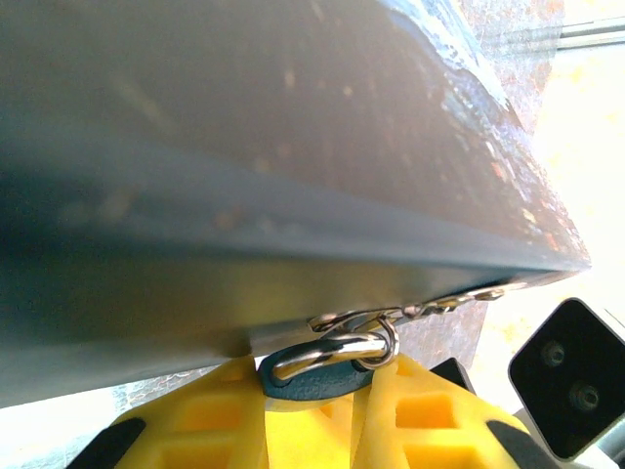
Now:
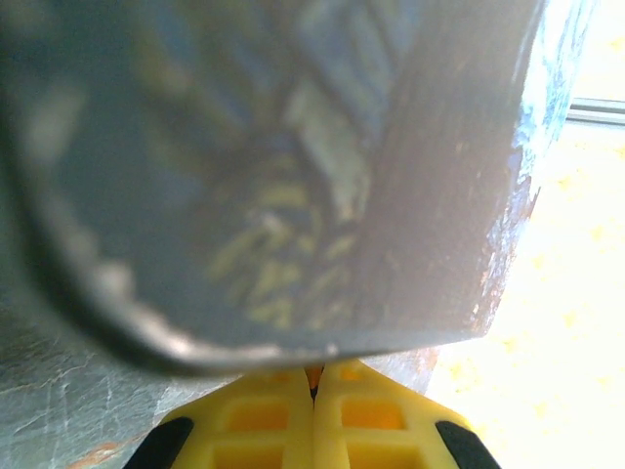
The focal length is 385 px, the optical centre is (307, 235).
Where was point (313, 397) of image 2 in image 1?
on the gripper
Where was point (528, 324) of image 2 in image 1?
[583, 277]
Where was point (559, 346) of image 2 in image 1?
[620, 297]
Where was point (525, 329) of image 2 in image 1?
[580, 283]
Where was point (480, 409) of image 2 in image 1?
hidden
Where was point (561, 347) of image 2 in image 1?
[622, 298]
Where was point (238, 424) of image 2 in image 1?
on the gripper
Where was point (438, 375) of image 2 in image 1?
[491, 339]
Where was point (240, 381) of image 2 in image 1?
on the gripper
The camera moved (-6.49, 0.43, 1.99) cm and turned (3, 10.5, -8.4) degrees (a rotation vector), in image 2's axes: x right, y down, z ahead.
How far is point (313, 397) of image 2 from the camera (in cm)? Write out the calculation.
In image 1: it moves with the camera, so can't triangulate
Depth: about 7.2 cm
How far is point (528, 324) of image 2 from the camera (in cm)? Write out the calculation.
In image 1: (583, 277)
Lens distortion: small
Without the rotation = (583, 277) rotated by (-3, -10.5, 8.4) degrees = (480, 324)
Shift in x = 480 - 528 = -48 px
Pixels from centre = 480 - 307 = 173 px
Depth = (focal length * move right - pixels from centre * move ahead) / shift = (385 * (-6.49) - 173 * 1.99) / (-48) = (-2498.65 - 344.27) / (-48) = -2842.92 / (-48) = 59.2 cm
